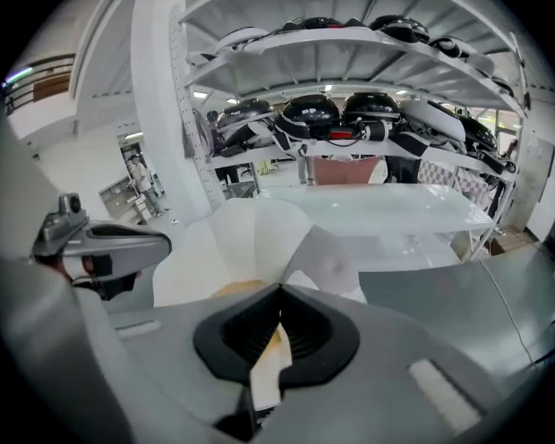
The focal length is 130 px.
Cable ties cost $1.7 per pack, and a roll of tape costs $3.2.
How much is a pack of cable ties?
$1.7 per pack

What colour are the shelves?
The shelves are white.

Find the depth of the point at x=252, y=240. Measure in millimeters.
567

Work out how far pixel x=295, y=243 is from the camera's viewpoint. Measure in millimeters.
512

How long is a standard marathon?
About 42.2 kilometres

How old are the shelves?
I can't tell their age from a photo.

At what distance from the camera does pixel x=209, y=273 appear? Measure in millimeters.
563

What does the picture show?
A fisheye view from a gripper shows a glossy tabletop, a pale fan-shaped object, and metal shelves holding black and white equipment in a bright room.

